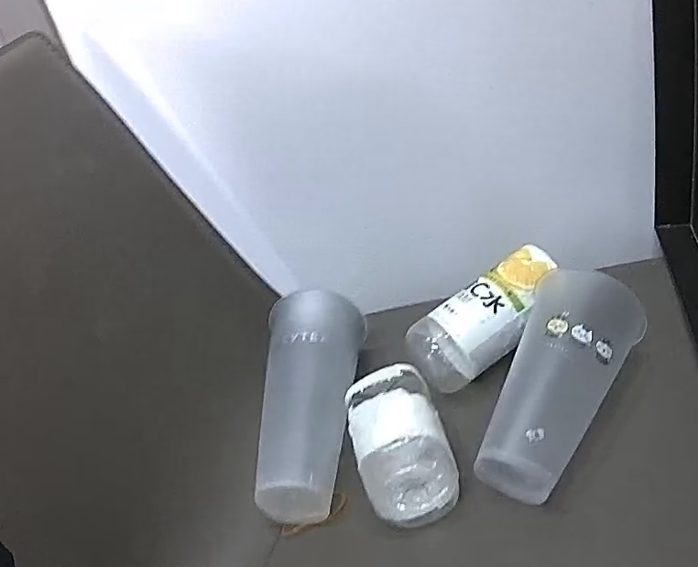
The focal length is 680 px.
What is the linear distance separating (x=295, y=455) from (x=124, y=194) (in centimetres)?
25.1

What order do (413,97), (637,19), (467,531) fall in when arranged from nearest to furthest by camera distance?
(467,531), (637,19), (413,97)

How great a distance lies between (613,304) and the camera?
1.368ft

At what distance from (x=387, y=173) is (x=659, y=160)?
0.219 meters

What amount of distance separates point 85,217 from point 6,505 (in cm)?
21.9

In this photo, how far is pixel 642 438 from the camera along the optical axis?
1.332 ft

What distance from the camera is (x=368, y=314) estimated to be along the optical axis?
2.079ft

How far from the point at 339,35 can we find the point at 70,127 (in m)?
0.215

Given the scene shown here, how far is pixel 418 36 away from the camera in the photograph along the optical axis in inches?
19.71

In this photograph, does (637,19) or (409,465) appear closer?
(409,465)

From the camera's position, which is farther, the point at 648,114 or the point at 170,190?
the point at 170,190

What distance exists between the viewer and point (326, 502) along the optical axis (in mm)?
418

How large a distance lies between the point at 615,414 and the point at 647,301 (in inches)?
5.22

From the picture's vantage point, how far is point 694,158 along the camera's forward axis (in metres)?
0.482

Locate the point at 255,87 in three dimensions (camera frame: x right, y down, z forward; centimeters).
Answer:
(-7.9, -16.5, 55.3)

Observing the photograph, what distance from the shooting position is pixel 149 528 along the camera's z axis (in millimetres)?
421

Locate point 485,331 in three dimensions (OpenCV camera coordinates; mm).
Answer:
(94, 32, 467)

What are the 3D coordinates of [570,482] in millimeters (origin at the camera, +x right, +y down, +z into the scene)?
(135, 119, 390)

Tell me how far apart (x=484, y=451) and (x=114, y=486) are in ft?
0.785

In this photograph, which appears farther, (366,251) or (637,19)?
(366,251)

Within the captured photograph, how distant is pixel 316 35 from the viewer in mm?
518

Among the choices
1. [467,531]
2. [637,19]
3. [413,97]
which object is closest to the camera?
[467,531]

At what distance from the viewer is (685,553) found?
31.6 cm
